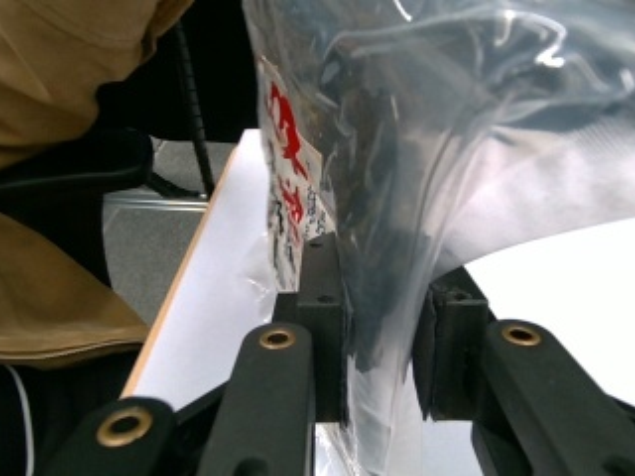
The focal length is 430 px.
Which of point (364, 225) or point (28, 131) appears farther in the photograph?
point (28, 131)

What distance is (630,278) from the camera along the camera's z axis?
0.919 ft

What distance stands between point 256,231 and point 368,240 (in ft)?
0.85

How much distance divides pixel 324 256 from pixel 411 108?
39 millimetres

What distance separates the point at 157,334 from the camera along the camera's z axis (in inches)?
11.02

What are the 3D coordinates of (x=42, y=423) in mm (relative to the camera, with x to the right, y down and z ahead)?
(-187, 127, 299)

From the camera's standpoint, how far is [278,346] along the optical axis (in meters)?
0.07

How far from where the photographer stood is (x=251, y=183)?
385mm

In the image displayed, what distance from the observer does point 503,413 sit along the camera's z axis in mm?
68

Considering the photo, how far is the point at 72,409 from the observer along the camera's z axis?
12.40 inches

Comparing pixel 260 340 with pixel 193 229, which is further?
pixel 193 229

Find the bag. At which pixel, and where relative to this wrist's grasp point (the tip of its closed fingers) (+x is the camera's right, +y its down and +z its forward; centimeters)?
(381,199), offset (-0.1, -1.4, -2.9)

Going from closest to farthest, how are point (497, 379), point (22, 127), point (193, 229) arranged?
point (497, 379) < point (22, 127) < point (193, 229)

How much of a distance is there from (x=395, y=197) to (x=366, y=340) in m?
0.03

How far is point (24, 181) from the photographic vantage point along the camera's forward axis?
0.36m

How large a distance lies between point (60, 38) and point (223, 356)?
0.735 feet

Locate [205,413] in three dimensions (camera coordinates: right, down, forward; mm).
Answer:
(-17, 26, 65)

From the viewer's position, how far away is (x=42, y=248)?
417 mm
